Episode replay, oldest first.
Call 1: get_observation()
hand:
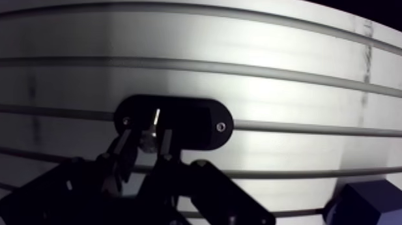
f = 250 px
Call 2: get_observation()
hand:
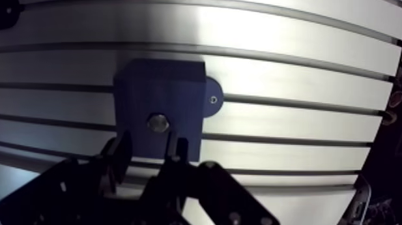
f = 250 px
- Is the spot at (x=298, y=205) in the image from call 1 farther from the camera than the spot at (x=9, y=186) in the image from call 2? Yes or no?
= No
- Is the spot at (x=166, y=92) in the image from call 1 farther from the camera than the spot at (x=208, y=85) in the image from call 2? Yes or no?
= No
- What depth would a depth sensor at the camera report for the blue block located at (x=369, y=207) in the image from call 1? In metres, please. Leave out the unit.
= 0.202
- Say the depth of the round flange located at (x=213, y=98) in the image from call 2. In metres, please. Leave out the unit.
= 0.263
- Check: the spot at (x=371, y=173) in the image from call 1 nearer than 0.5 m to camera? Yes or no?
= Yes
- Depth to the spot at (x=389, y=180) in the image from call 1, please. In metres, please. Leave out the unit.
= 0.256
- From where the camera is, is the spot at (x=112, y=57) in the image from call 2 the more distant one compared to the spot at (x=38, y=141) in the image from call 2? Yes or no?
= No
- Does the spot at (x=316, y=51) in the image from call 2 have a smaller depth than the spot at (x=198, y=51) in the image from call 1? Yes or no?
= No
